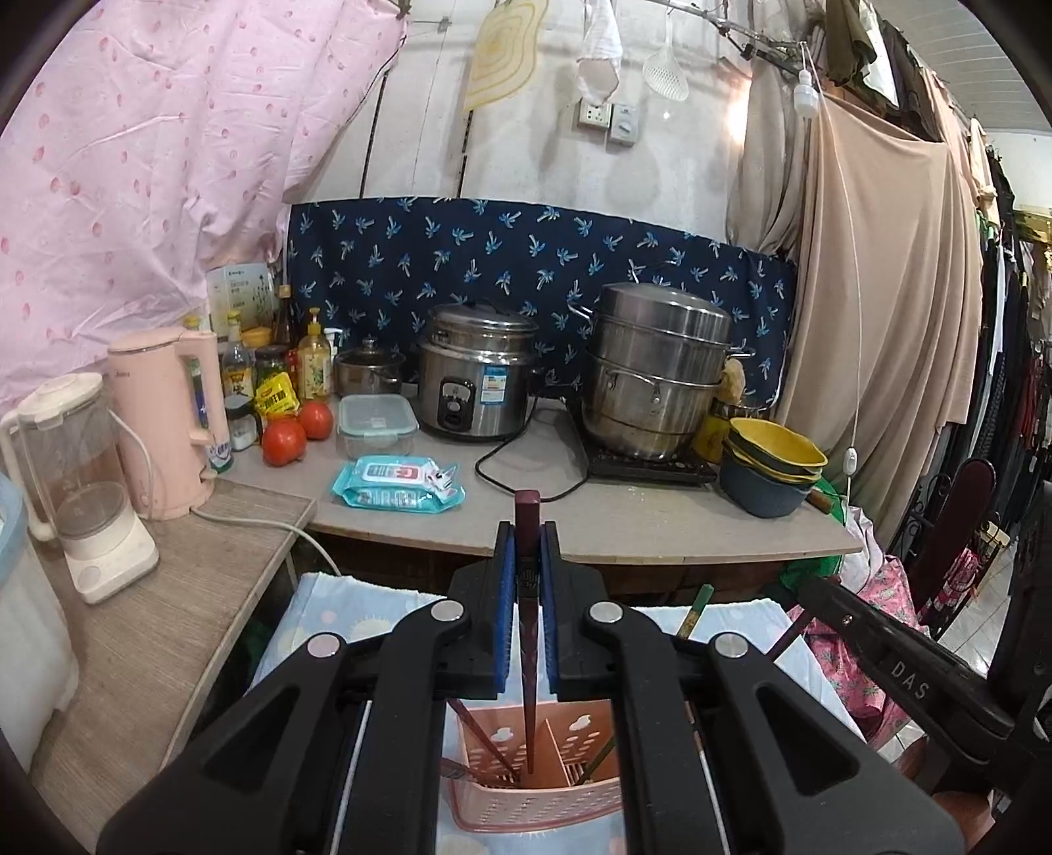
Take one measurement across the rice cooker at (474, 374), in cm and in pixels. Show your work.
Real span ≈ 22.7 cm
Edge pixels: (419, 367), (529, 381)
Span in pixels = √((529 − 419)² + (381 − 367)²) = 111 px
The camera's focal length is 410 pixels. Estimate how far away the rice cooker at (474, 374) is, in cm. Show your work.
Distance = focal length × real span / span in pixels = 410 × 22.7 / 111 = 83.8 cm
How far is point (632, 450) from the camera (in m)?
0.77
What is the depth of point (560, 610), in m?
0.08
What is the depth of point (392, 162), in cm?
92.1
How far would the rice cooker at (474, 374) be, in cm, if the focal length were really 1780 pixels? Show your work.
Distance = focal length × real span / span in pixels = 1780 × 22.7 / 111 = 364.0 cm
